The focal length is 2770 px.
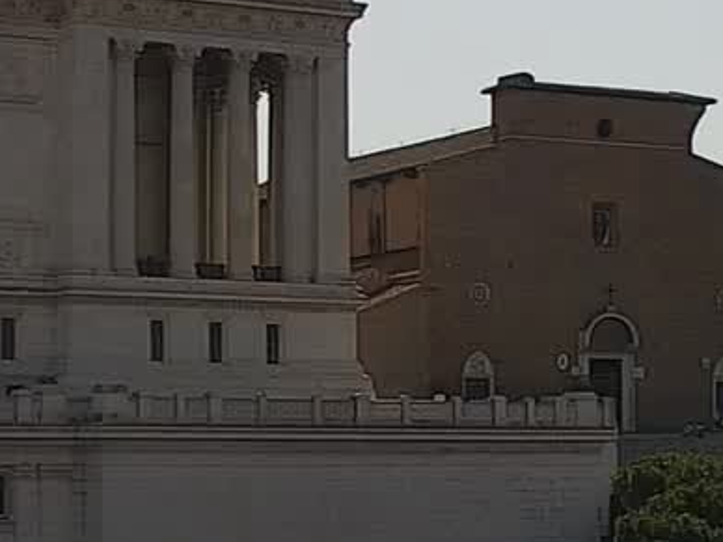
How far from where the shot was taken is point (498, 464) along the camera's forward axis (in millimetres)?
76658

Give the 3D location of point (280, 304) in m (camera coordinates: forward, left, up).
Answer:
(78.01, 2.28, -0.94)

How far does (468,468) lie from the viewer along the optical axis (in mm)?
75981

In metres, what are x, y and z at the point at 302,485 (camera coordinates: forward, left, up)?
(72.95, 1.55, -5.63)

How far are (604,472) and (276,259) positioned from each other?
11.1 metres

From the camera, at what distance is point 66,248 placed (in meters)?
75.6

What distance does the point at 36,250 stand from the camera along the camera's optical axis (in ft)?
247

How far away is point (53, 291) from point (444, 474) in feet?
38.5

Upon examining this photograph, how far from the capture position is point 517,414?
77.7 metres

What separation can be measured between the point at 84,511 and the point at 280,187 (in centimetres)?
1344

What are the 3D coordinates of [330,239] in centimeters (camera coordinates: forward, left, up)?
(7953, 89, 91)

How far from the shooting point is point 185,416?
234 ft

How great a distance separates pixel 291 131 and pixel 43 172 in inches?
294

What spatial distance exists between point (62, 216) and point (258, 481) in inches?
375

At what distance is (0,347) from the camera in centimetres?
7406

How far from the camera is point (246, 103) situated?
78.6 meters

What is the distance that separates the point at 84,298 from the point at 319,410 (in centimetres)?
721

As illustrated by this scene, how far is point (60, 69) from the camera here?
75.9 metres
